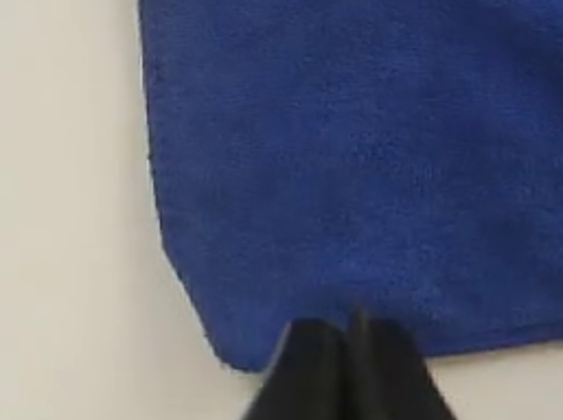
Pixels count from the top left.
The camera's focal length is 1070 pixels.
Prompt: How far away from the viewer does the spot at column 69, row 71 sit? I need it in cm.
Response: About 31.4 centimeters.

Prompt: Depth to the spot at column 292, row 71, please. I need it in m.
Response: About 0.309 meters.

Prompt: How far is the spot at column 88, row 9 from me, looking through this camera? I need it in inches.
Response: About 12.5 inches.

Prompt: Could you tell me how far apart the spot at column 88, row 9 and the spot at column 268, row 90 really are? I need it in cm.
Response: About 6.0 centimeters.

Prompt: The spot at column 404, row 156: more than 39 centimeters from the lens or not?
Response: No.

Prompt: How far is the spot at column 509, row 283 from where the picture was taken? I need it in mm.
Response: About 301 millimeters.

